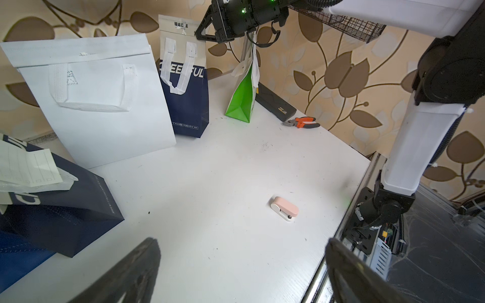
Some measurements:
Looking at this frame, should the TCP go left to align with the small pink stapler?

no

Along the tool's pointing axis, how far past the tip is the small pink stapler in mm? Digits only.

255

